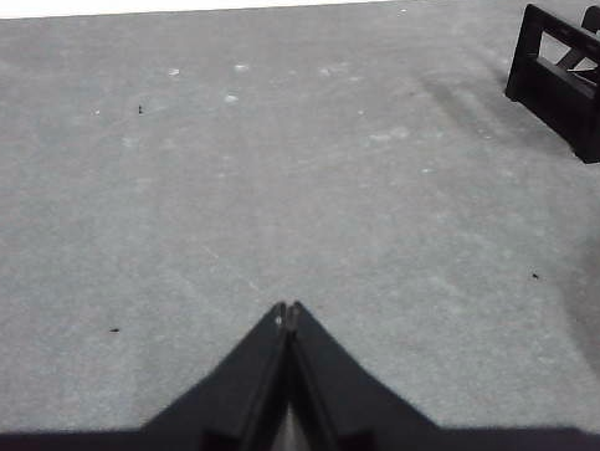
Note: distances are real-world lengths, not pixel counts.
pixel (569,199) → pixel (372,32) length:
0.344 m
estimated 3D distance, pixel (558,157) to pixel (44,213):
0.356 m
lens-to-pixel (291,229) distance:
0.341 m
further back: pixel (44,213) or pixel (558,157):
pixel (558,157)
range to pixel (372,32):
0.634 m
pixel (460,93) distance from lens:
0.503 m
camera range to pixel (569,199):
0.371 m
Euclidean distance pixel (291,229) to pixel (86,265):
0.118 m
